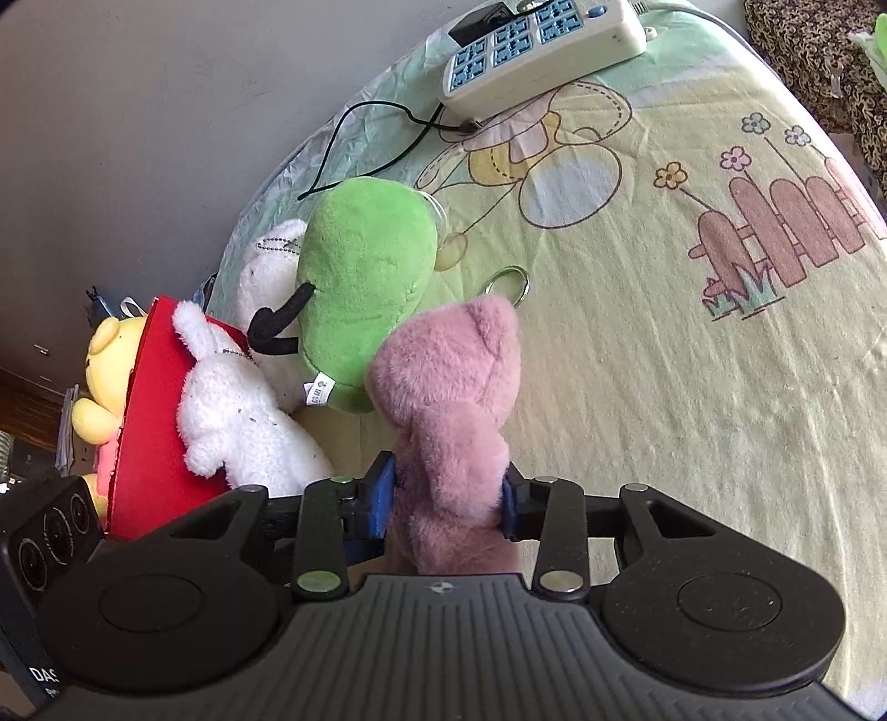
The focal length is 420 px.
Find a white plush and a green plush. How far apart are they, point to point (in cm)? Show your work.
White plush: pixel (233, 421), depth ≈ 23.1 cm
Green plush: pixel (365, 289), depth ≈ 20.5 cm
Gap in the image plane ≈ 11.7 cm
Depth gap = 23.1 − 20.5 = 2.6 cm
Distance = √(gap in the image plane² + depth gap²) = √(11.7² + 2.6²) = 12.0 cm
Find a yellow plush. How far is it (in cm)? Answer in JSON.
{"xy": [105, 377], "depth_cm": 23.1}
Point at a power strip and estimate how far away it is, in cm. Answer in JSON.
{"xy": [544, 50], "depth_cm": 21.5}
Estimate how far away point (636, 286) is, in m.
0.165
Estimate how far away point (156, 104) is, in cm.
45.0
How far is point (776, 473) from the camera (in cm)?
10.4
